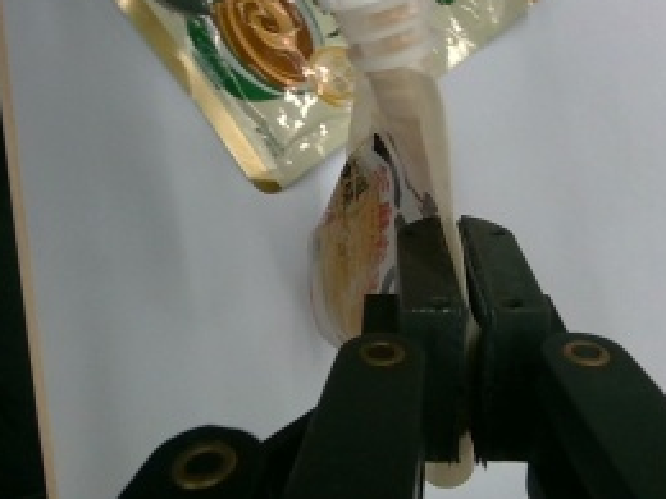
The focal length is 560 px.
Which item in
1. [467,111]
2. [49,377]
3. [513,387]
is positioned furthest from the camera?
[467,111]

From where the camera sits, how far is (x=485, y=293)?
0.080 m

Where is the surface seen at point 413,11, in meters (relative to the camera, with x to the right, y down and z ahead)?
(0.013, -0.038, 0.087)

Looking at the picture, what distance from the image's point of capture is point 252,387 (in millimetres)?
260

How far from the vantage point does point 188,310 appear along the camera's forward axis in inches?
10.22

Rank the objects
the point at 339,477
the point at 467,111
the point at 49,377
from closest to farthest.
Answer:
the point at 339,477 → the point at 49,377 → the point at 467,111

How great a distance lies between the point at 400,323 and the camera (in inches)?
3.06

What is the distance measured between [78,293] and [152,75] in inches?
4.06

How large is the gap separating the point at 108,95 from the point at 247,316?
4.64 inches

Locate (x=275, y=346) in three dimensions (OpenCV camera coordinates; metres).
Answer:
(-0.025, 0.044, 0.262)

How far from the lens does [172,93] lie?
265 mm

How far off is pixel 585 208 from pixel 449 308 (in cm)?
23.6

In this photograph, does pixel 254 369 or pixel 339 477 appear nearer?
pixel 339 477

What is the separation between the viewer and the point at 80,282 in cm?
25.7

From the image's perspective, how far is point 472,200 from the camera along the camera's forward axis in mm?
275

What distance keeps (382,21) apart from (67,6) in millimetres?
229

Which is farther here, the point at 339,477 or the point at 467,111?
the point at 467,111

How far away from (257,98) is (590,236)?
0.182 metres

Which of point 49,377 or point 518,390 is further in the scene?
point 49,377

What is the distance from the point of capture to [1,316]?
0.336 metres

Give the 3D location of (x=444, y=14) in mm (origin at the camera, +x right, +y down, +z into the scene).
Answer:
(58, -122, 278)

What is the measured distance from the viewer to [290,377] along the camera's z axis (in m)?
0.261

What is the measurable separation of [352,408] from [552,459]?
0.027 m
